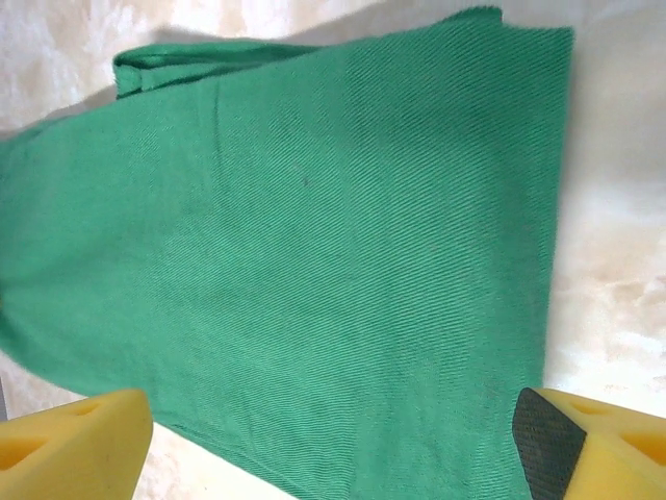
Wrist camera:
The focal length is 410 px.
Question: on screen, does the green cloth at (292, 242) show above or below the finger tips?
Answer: above

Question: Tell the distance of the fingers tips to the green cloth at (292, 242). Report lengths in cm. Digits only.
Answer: 12.2

